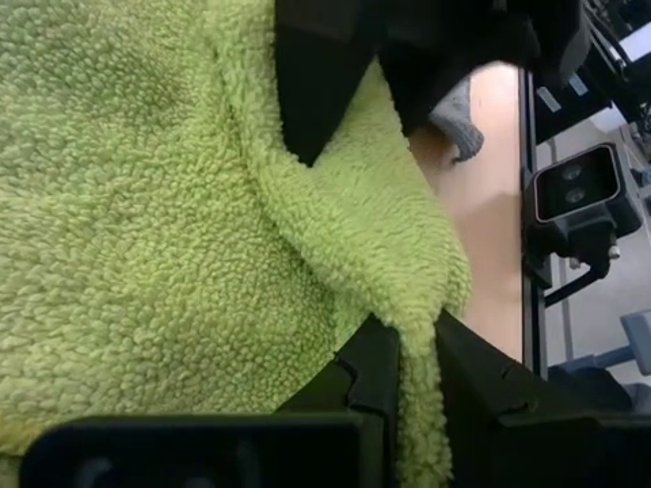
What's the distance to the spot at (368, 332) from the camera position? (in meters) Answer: Around 0.087 meters
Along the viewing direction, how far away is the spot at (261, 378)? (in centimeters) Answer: Around 11.3 centimeters
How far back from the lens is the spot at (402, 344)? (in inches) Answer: Around 3.4 inches
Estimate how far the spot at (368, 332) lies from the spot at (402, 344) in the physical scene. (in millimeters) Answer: Around 7 millimeters
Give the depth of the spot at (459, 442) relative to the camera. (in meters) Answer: Around 0.069 meters
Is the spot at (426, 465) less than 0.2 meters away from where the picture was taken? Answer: Yes
